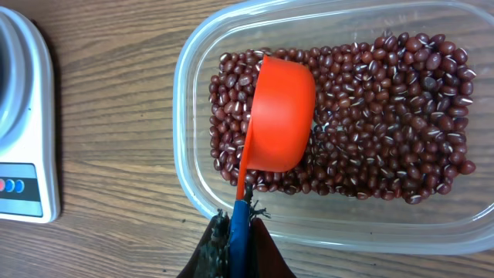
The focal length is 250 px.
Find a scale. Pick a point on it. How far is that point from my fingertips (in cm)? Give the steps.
Where the fingertips would meet: at (244, 230), depth: about 9.5 cm
Scale: at (29, 201), depth: about 24.8 cm
Ahead = object depth - fingertip depth = 24.8 - 9.5 = 15.3 cm
Right of the fingertips: about -21.5 cm
Down from the fingertips: about 2.8 cm
Straight-line distance = sqrt(ahead^2 + right^2 + down^2) = sqrt(15.3^2 + (-21.5)^2 + 2.8^2) = 26.5 cm
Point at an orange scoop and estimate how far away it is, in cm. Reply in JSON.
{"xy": [282, 111], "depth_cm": 11.2}
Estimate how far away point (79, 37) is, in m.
0.249
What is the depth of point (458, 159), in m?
0.123
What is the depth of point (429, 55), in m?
0.127
